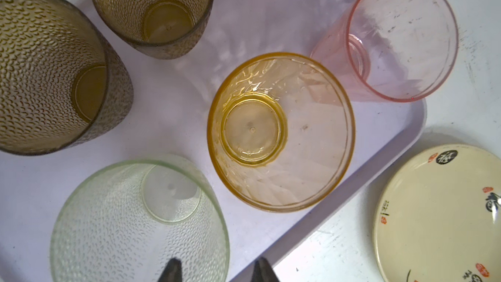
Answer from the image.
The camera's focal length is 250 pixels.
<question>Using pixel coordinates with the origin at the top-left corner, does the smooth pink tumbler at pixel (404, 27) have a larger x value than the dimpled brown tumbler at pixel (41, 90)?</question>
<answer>Yes</answer>
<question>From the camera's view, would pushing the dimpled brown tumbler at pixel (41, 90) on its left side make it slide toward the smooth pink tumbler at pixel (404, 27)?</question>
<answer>Yes</answer>
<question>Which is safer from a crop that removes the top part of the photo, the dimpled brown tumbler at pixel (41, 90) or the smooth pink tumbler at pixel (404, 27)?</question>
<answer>The dimpled brown tumbler</answer>
